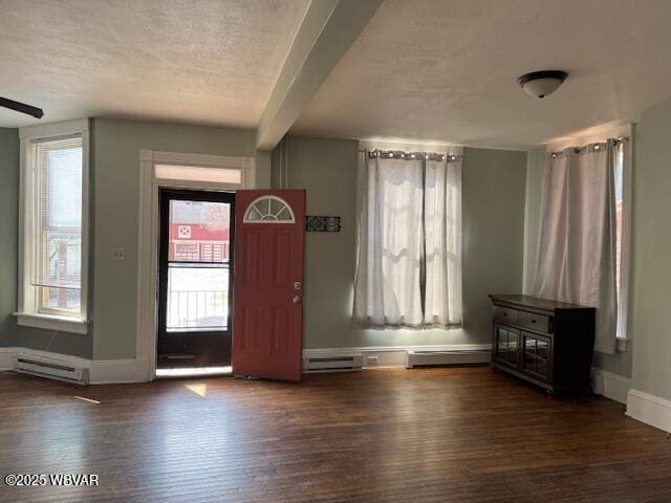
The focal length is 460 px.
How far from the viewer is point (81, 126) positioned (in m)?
4.59

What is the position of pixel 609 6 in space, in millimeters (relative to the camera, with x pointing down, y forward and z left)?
(-1202, 2277, -1346)

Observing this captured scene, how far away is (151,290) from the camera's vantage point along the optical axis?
15.2 feet

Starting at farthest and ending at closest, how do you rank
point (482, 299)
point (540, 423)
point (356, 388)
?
1. point (482, 299)
2. point (356, 388)
3. point (540, 423)

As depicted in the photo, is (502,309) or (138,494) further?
(502,309)

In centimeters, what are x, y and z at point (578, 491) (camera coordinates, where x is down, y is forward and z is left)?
(141, 271, -142)

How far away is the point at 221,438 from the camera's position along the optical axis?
10.8 ft

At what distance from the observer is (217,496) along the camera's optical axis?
8.38ft

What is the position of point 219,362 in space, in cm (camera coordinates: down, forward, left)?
(121, 507, 127)

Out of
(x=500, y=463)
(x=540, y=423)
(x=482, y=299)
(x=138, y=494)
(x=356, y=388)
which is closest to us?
(x=138, y=494)

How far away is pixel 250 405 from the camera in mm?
4012

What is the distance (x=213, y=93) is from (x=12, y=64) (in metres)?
1.35

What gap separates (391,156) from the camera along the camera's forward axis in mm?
5223

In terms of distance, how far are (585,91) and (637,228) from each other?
1.39 metres

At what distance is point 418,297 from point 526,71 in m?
2.80

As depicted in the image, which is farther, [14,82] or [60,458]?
[14,82]

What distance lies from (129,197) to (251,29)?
2625mm

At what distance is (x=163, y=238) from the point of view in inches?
192

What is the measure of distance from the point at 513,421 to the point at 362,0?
3339 millimetres

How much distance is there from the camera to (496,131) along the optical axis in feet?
15.5

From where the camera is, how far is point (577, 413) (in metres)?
4.02

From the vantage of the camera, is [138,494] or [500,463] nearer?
[138,494]

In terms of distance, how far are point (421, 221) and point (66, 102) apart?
145 inches
